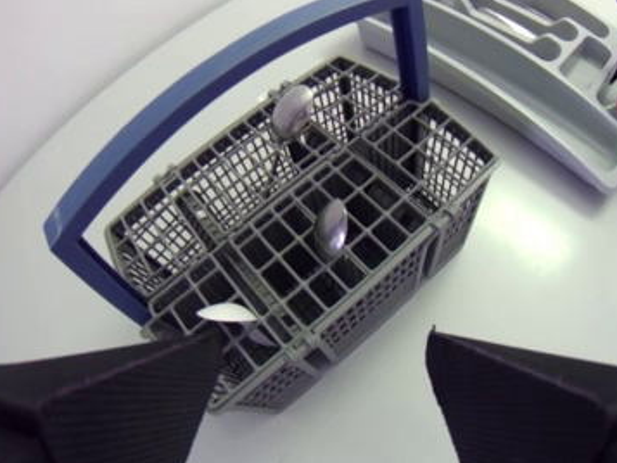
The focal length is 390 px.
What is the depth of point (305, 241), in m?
0.210
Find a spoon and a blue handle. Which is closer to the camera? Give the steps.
Spoon: pixel (332, 223), depth ≈ 18.6 cm
Blue handle: pixel (367, 0), depth ≈ 15.1 cm
Comparison: 15.1 < 18.6
Closer: blue handle
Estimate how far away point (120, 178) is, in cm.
13.3
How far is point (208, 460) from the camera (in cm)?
27.1
